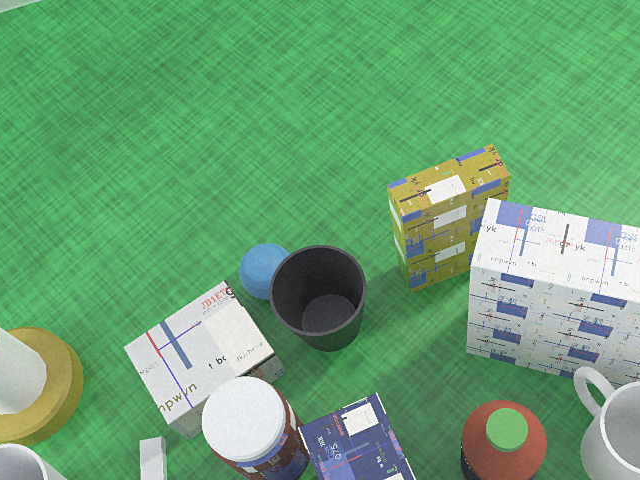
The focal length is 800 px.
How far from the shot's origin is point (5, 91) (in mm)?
996

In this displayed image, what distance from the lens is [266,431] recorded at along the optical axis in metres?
0.623

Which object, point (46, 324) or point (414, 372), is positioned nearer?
point (414, 372)

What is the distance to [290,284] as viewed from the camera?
2.505 ft

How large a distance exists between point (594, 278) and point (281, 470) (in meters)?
0.304

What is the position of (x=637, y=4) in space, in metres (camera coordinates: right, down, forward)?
(0.365, -0.270, 0.914)

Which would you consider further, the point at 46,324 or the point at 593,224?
the point at 46,324

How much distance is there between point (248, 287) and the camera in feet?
2.577

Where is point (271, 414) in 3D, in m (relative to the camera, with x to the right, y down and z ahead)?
(-0.038, 0.137, 0.628)

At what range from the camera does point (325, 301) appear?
2.641ft

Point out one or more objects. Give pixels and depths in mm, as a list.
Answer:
- bottle (502,442): 586 mm
- mug (635,430): 707 mm
- box (580,293): 568 mm
- jar (254,430): 625 mm

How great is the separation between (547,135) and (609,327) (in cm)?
30.8

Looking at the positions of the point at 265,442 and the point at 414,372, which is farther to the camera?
the point at 414,372

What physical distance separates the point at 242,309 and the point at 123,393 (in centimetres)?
15.9

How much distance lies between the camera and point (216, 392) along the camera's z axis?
643 mm

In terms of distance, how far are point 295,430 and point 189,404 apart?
0.109m

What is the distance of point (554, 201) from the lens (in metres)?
0.821

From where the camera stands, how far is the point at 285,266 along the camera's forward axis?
0.743 meters
